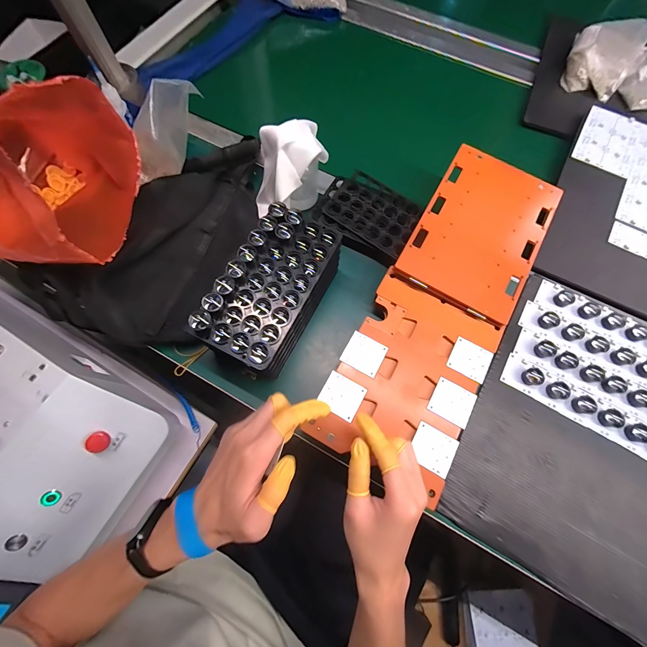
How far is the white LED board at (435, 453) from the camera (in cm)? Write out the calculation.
Opposite edges: (412, 439), (452, 461)
Physical size ≈ 5.2 cm
Size in pixels = √((452 - 412)² + (461 - 439)²) = 46 px
Focal length ≈ 300 px
Distance = focal length × physical size / size in pixels = 300 × 5.2 / 46 = 33.9 cm
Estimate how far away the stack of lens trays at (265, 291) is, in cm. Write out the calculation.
Opposite edges: (312, 220), (230, 362)
Physical size ≈ 20.9 cm
Size in pixels = √((312 - 230)² + (362 - 220)²) = 164 px
Distance = focal length × physical size / size in pixels = 300 × 20.9 / 164 = 38.2 cm
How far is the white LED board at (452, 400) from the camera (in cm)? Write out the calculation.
Opposite edges: (432, 392), (471, 413)
Physical size ≈ 5.3 cm
Size in pixels = √((471 - 432)² + (413 - 392)²) = 44 px
Distance = focal length × physical size / size in pixels = 300 × 5.3 / 44 = 36.1 cm
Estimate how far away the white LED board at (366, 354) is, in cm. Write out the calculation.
Opposite edges: (346, 344), (381, 363)
Physical size ≈ 5.0 cm
Size in pixels = √((381 - 346)² + (363 - 344)²) = 40 px
Distance = focal length × physical size / size in pixels = 300 × 5.0 / 40 = 37.5 cm
